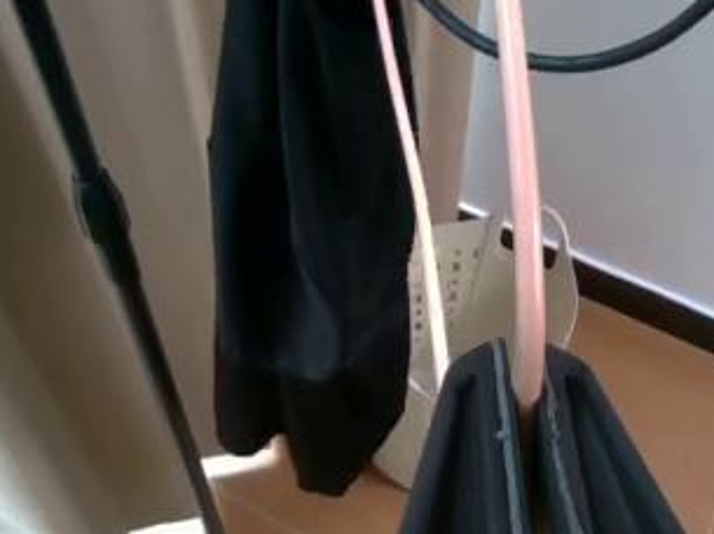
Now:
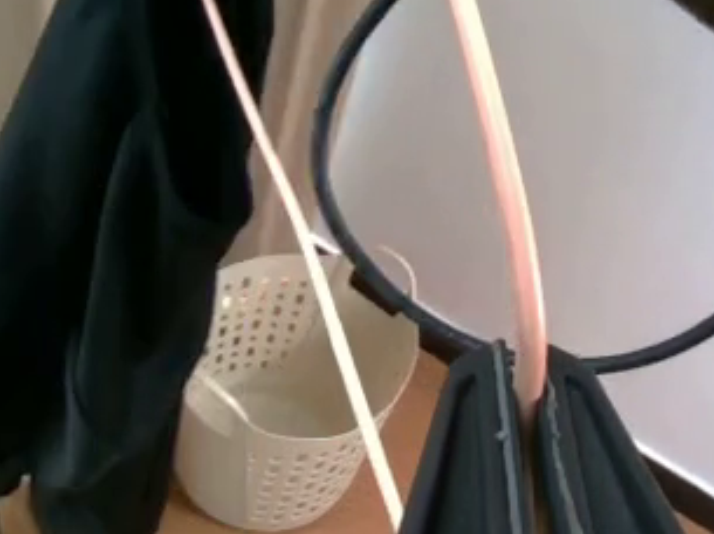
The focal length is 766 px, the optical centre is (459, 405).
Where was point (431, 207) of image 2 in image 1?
[574, 150]
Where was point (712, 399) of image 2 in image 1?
out of view
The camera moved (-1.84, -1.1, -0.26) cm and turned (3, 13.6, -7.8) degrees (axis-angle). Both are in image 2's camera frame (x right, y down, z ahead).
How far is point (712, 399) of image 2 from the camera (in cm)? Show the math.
Match in image 1: out of view, so can't triangulate
Estimated depth ≈ 148.3 cm
